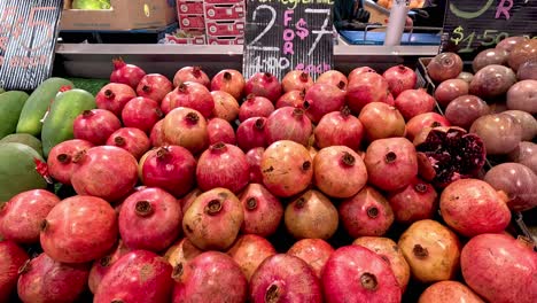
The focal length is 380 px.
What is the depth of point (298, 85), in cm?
68.8
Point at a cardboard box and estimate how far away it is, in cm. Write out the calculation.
Pixel: (225, 28)
Edge pixels: (207, 28), (243, 26)
Apparent span = √((243 − 207)² + (28 − 26)²) = 36 px
Real span ≈ 13.1 cm
Distance = focal length × real span ÷ apparent span = 380 × 13.1 ÷ 36 = 138.3 cm
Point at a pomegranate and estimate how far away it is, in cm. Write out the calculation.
Pixel: (79, 230)
Edge pixels: (41, 245), (116, 215)
Apparent span = √((116 − 41)² + (245 − 215)²) = 81 px
Real span ≈ 9.3 cm
Distance = focal length × real span ÷ apparent span = 380 × 9.3 ÷ 81 = 43.6 cm
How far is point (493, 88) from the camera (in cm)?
61.8
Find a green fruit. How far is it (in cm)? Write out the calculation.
Pixel: (64, 117)
Edge pixels: (43, 152), (83, 91)
Apparent span = √((83 − 43)² + (152 − 91)²) = 73 px
Real span ≈ 12.3 cm
Distance = focal length × real span ÷ apparent span = 380 × 12.3 ÷ 73 = 64.0 cm
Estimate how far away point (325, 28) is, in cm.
75.9
